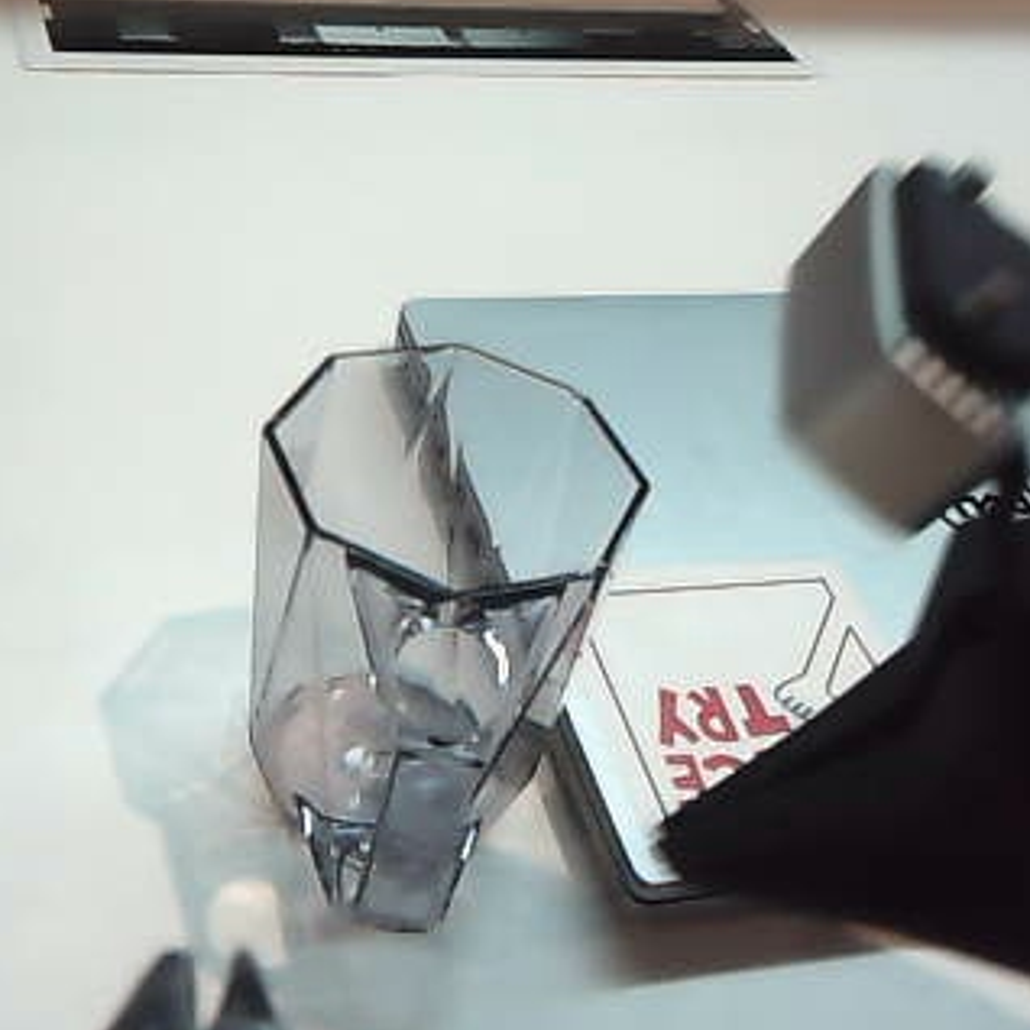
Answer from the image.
* **the cup observed depth:** 0.35 meters
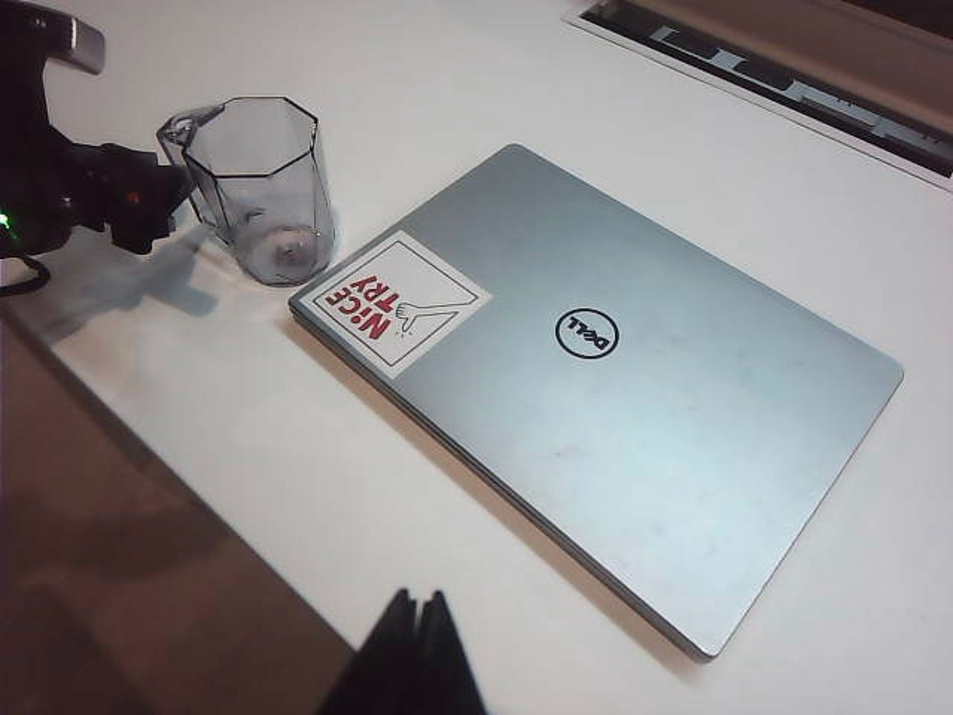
* **the silver laptop observed depth:** 0.40 meters
